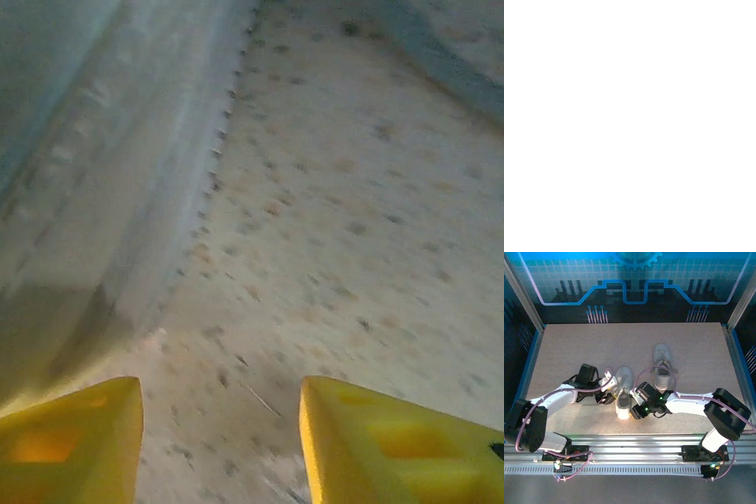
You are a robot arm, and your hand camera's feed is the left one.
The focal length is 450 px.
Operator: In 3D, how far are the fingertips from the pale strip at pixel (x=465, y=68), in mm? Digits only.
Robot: 88
